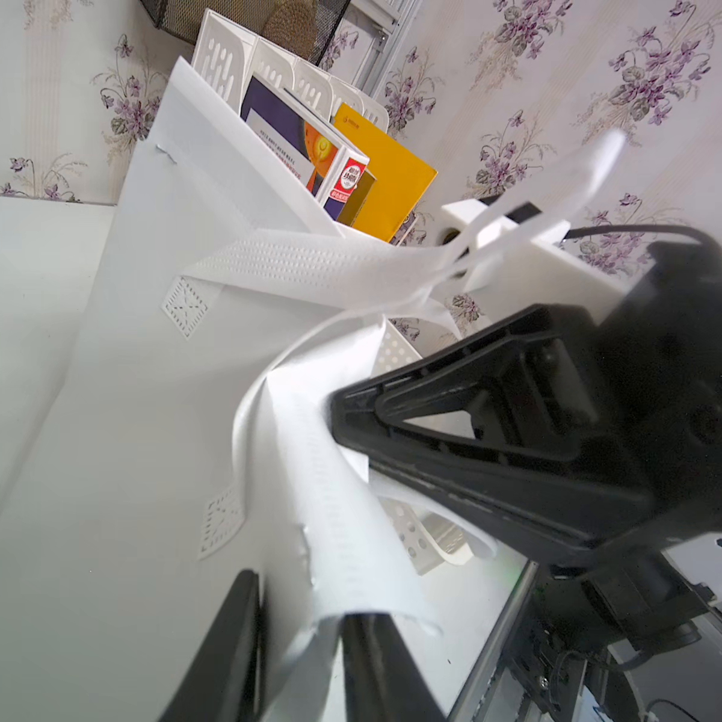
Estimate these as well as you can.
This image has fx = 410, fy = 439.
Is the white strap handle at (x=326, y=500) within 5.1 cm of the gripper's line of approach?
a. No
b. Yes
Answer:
b
